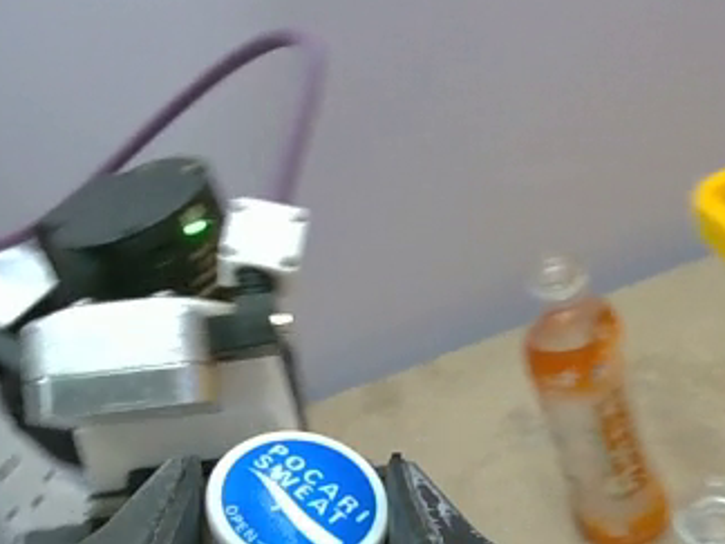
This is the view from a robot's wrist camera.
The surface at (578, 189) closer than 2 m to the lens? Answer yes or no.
Yes

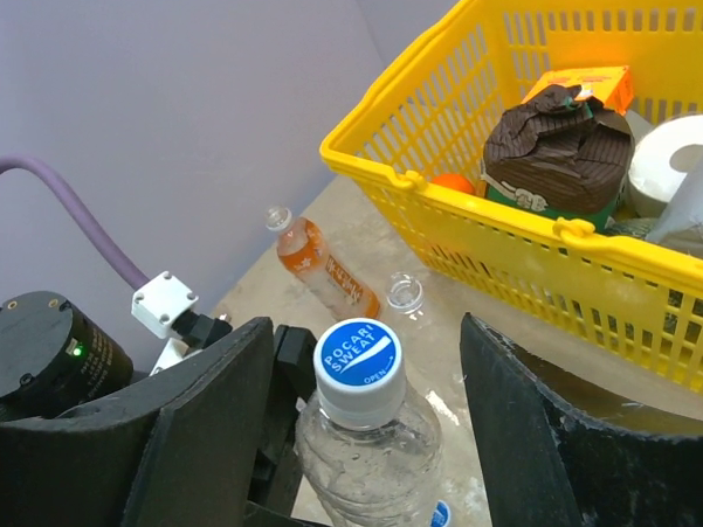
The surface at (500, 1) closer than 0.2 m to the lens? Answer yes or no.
No

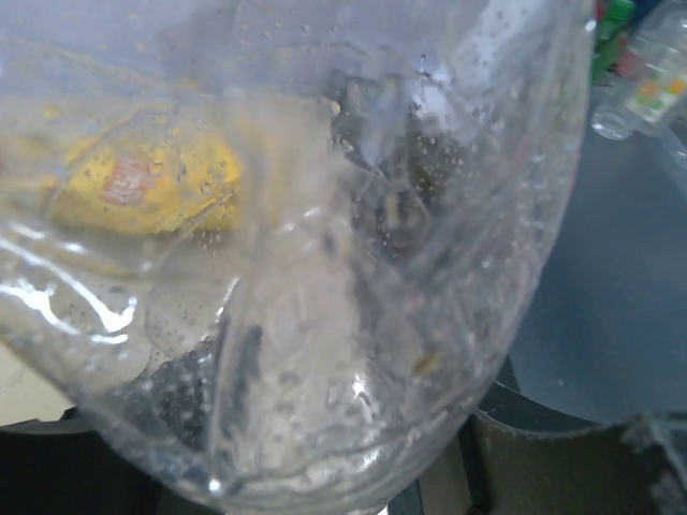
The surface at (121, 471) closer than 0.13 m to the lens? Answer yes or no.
Yes

